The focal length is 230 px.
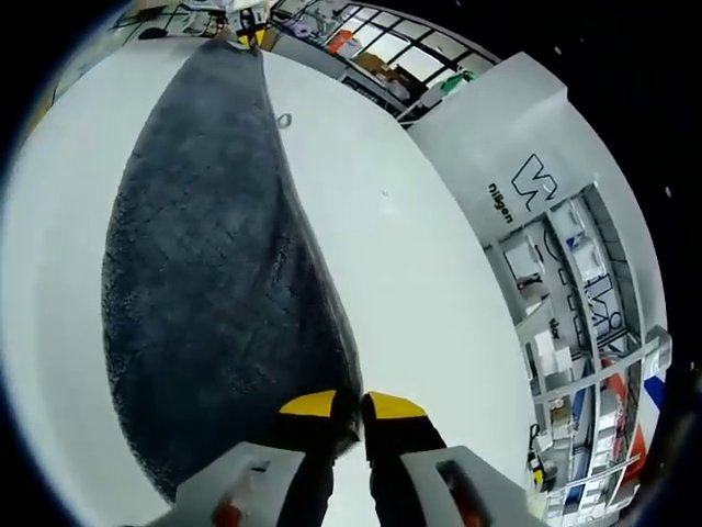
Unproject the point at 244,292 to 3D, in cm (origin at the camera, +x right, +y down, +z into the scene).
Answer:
(-6.9, 0.7, 13.5)

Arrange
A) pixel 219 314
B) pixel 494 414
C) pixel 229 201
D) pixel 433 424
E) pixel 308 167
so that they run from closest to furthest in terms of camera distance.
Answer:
pixel 219 314 < pixel 229 201 < pixel 433 424 < pixel 308 167 < pixel 494 414

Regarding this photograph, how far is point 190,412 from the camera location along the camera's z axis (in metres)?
0.086

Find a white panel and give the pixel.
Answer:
(527,132)

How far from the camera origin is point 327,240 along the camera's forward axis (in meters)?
0.225

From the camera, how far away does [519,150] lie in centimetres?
162.0

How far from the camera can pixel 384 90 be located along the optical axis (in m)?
1.738

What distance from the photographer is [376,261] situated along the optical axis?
0.263 meters

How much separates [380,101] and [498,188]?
59.78 inches

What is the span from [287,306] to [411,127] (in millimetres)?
2905

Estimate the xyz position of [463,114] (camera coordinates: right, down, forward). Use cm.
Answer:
(123.2, -186.1, 186.4)

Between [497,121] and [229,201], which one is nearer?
[229,201]

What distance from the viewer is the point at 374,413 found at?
0.083 m

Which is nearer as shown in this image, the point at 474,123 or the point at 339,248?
the point at 339,248

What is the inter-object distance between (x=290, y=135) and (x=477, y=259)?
579 millimetres

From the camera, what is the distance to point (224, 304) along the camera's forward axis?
0.124 m

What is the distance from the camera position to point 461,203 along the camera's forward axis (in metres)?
2.135

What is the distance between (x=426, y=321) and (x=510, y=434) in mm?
392
